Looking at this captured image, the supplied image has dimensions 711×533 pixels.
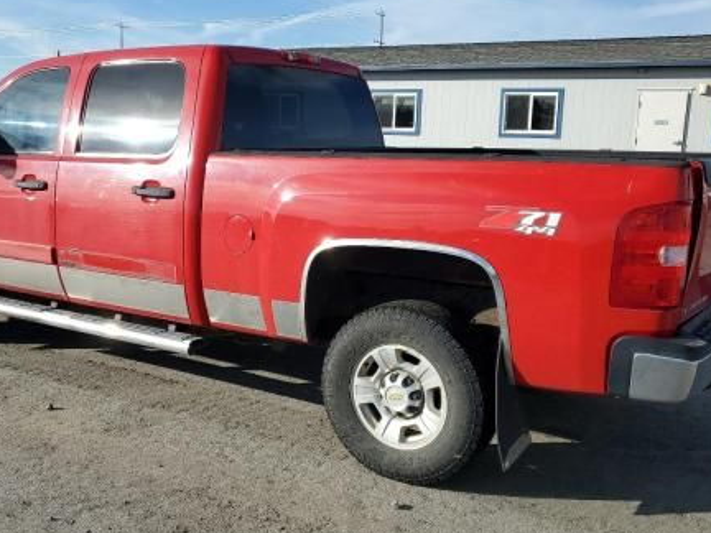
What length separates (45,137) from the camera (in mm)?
4897

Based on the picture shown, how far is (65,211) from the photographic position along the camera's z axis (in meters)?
4.69

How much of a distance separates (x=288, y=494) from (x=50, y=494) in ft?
3.45

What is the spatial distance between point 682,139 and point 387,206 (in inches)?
706

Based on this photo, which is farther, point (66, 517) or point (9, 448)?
point (9, 448)

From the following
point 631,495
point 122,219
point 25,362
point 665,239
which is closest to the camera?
point 665,239

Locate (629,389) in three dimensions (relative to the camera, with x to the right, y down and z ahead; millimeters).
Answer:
(1070, 480, 3207)

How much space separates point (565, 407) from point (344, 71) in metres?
2.60

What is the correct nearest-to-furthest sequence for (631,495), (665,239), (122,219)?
1. (665,239)
2. (631,495)
3. (122,219)

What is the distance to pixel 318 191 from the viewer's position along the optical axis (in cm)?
374

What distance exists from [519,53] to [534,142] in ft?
8.73

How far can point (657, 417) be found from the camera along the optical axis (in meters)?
4.80

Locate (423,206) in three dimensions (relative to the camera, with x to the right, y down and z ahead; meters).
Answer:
(0.29, -0.26, 3.46)

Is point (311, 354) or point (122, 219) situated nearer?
point (122, 219)

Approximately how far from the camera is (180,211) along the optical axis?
419 cm

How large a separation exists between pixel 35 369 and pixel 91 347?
0.59m

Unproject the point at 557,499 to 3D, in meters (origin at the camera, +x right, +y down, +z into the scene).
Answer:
(0.91, 1.05, 3.67)

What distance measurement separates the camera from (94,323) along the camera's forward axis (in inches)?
186

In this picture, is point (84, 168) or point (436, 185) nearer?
point (436, 185)

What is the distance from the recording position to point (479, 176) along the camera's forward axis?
3343mm

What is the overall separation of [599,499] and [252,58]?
2.94 m

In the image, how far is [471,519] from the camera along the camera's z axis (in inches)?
135

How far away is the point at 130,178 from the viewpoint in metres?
4.38
